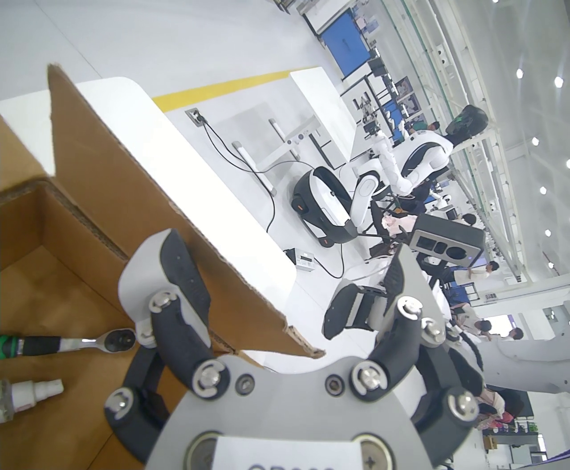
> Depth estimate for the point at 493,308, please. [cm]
546.4cm
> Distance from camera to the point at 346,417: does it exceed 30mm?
yep
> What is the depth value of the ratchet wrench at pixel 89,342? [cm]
23.5cm
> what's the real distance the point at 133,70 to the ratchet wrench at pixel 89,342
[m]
1.565m
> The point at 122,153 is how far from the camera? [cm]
9.7cm
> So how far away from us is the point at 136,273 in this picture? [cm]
8.0cm
